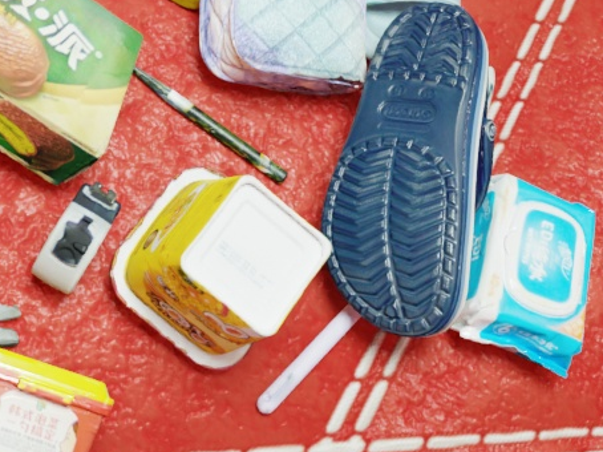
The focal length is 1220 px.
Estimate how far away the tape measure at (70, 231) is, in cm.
81.5
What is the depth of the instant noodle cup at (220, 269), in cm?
80.0
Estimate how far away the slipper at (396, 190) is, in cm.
89.5
